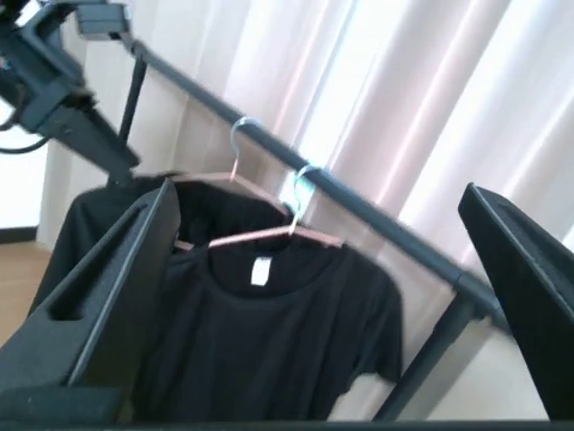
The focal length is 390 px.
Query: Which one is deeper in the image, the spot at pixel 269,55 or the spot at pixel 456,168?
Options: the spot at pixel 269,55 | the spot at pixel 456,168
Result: the spot at pixel 269,55
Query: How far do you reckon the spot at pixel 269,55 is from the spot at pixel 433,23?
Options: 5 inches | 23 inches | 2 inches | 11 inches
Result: 11 inches
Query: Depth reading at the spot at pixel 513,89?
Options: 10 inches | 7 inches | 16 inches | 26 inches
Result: 16 inches
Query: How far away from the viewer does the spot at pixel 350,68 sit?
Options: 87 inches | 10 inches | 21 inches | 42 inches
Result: 21 inches
